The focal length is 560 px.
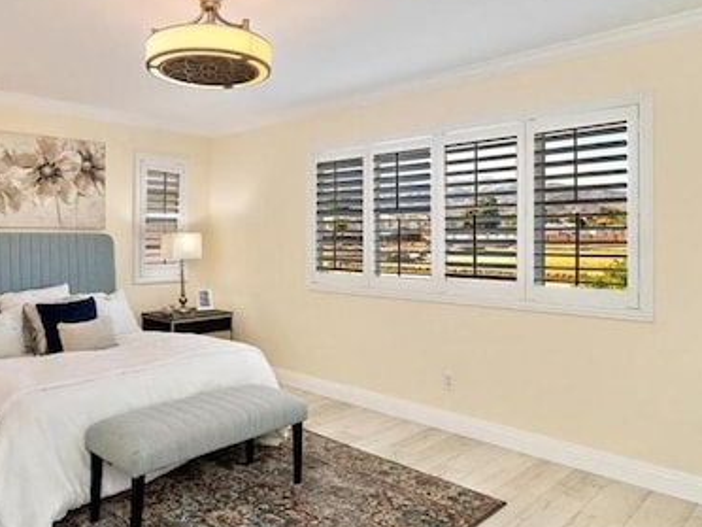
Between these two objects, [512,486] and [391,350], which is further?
[391,350]

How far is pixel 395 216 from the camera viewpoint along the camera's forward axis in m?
4.51

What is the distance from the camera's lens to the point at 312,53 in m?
3.47

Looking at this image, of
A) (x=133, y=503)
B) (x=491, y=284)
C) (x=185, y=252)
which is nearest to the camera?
(x=133, y=503)

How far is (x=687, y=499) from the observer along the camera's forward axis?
333 cm

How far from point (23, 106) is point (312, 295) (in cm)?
292

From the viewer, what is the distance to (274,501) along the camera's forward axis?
2.99 meters

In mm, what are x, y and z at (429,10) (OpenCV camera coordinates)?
(390, -1307, 2924)

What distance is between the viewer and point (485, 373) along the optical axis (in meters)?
4.07

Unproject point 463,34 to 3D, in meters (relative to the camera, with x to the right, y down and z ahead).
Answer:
(0.63, -1.33, 3.32)

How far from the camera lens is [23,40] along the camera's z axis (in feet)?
9.80

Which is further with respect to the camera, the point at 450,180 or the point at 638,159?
the point at 450,180

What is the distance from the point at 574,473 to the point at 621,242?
4.46ft

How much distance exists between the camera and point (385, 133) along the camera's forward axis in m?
4.49

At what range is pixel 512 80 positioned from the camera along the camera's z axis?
3853 mm

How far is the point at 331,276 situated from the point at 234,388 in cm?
180

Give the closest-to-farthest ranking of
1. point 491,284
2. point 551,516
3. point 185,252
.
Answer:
point 551,516, point 491,284, point 185,252

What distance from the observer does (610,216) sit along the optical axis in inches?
139

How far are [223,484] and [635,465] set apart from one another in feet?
7.48

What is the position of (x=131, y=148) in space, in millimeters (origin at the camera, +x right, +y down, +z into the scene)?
(-2077, -1086, 5011)

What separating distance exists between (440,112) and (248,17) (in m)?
1.81

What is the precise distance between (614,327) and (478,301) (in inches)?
32.2

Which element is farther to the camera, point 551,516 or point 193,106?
point 193,106
